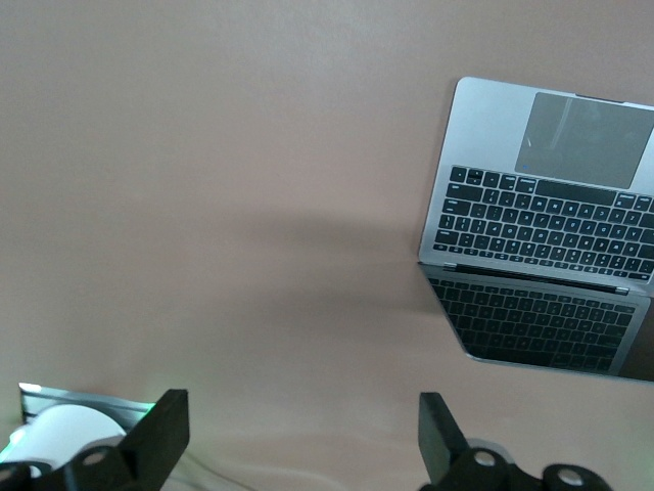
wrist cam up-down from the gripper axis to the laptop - Up by 2.9 cm.
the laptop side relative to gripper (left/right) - Right.
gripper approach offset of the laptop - 31.4 cm.
